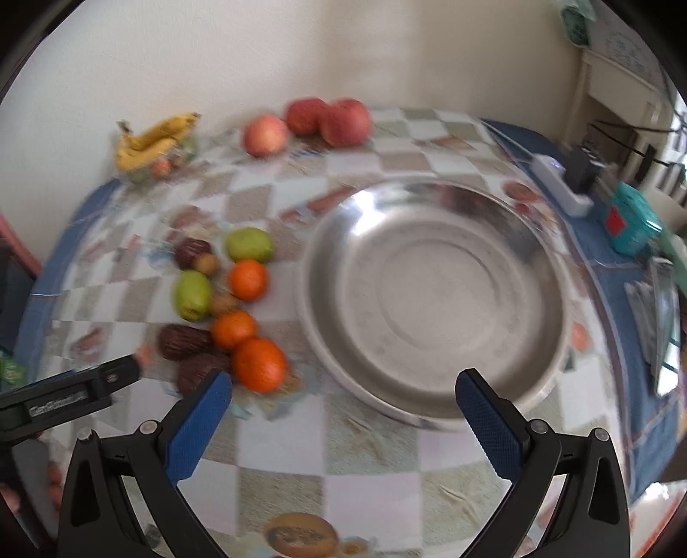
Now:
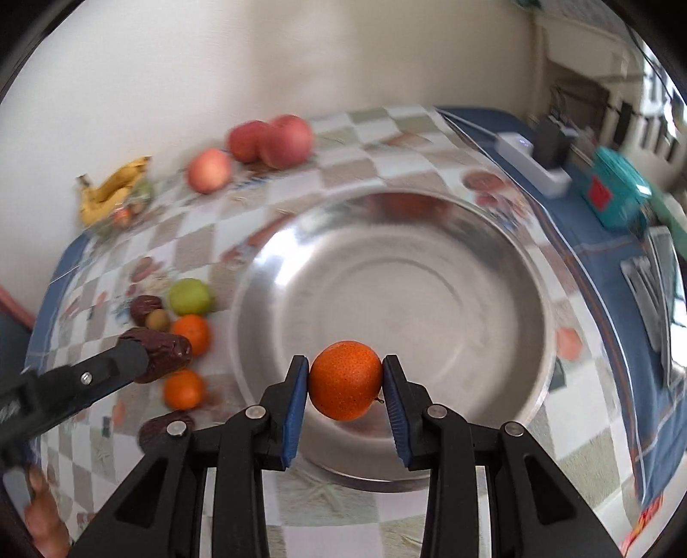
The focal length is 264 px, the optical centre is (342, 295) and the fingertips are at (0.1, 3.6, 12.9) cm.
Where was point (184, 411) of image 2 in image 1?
[238, 350]
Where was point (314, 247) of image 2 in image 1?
[377, 220]
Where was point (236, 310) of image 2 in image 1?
[305, 261]
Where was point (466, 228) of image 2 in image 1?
[506, 228]
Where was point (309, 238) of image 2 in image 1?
[374, 211]
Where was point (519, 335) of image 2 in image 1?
[542, 321]
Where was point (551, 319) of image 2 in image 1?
[568, 313]
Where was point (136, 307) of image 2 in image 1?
[185, 247]
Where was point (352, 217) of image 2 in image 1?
[412, 200]
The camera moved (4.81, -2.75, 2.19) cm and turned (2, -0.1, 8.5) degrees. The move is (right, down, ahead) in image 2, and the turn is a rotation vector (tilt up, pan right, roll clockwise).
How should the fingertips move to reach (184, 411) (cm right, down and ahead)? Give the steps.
Same point in image 1: (238, 350)
Lens distortion: too large to triangulate
Depth by eye ≈ 18.0 cm
Right of the camera ≈ -13.4 cm
Down from the camera ≈ 9.9 cm
From the fingertips = (right, down, depth) - fingertips = (-13.4, 9.9, 18.0) - (0.1, 3.6, 12.9) = (-13.5, 6.3, 5.1) cm
Between the fingers? no
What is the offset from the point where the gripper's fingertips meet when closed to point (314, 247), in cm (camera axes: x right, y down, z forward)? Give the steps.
Same point in image 1: (377, 220)
Lens distortion: small
Corrected for the turn = (377, 220) rotated by (-2, 0.1, -8.5) degrees = (366, 225)
Parallax in x = 366 - 314 = 52 px
Pixels from centre = 366 - 342 = 24 px
Depth = (focal length · move right - pixels from centre · move ahead) / parallax = (264 · 4.81 - 24 · 2.19) / 52 = (1269.84 - 52.56) / 52 = 1217.28 / 52 = 23.4 cm
Right of the camera = (x - centre x) · depth / focal length = (314 - 342) · 23.4 / 264 = -2.5 cm
Down from the camera = (y - centre y) · depth / focal length = (247 - 295) · 23.4 / 264 = -4.3 cm
From the fingertips = (right, down, depth) - fingertips = (-2.5, -4.3, 23.4) - (0.1, 3.6, 12.9) = (-2.6, -7.9, 10.5) cm
Between the fingers? no
